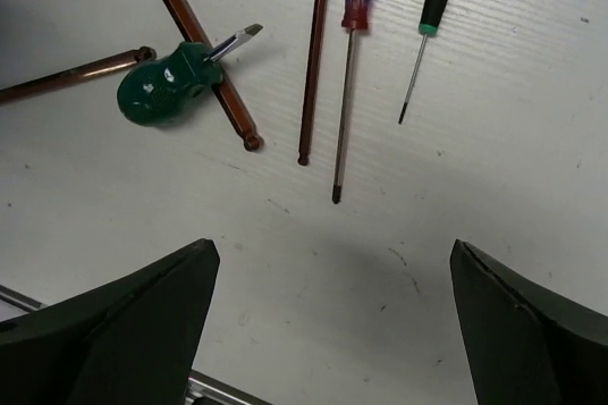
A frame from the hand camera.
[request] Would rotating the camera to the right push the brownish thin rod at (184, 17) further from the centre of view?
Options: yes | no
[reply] yes
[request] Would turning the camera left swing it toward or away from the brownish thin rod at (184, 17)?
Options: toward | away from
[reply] toward
